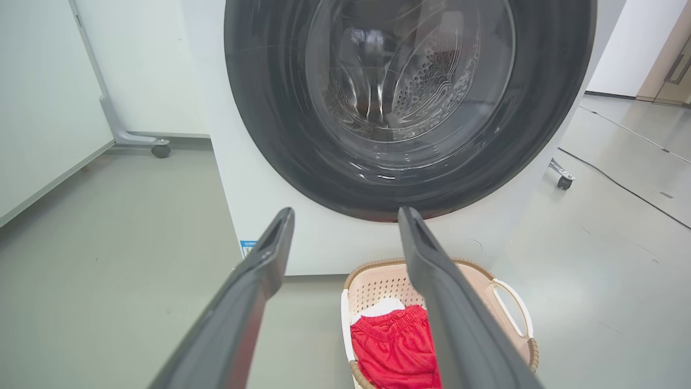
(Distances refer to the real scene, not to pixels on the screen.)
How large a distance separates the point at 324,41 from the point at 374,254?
0.425 m

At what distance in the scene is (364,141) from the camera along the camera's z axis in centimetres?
47.1

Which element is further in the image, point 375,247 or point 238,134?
point 375,247

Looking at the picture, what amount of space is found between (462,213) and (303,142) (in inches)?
14.13

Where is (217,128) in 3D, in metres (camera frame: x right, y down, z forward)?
(-0.186, -0.115, 0.378)

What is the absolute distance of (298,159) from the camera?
1.343ft

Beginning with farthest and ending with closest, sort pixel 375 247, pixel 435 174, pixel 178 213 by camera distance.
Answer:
pixel 178 213
pixel 375 247
pixel 435 174

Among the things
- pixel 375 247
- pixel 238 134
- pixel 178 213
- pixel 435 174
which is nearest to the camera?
pixel 238 134

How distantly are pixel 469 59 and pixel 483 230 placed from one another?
0.354m

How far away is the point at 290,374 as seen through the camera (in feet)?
1.541

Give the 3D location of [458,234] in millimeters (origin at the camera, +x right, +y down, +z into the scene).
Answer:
(251, 59, 589)

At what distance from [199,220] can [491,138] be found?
2.430 ft

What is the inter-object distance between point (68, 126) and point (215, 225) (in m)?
0.573

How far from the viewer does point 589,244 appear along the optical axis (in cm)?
79.5

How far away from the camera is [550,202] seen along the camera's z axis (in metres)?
0.965

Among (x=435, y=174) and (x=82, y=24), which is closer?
(x=435, y=174)

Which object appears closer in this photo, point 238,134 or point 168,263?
point 238,134

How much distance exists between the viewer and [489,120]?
0.438 m

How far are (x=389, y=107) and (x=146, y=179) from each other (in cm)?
84.8

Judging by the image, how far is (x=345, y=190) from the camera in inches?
18.75

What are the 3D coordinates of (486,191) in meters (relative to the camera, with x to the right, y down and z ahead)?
(0.258, -0.030, 0.480)

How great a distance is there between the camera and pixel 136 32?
766 mm

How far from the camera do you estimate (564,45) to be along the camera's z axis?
1.155ft
